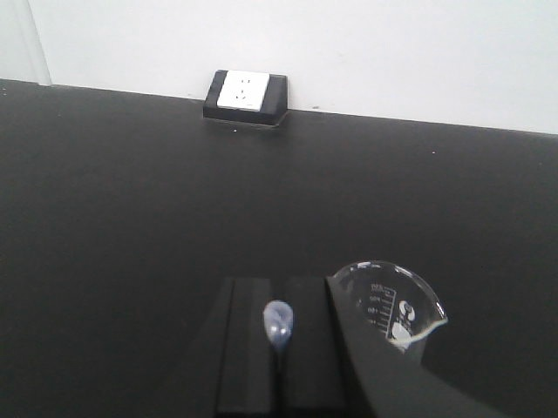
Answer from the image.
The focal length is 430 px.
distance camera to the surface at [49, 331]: 39.2 centimetres
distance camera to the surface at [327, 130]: 76.7 centimetres
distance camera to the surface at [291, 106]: 85.6 centimetres
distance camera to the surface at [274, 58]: 81.5 centimetres
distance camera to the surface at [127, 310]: 41.2 centimetres
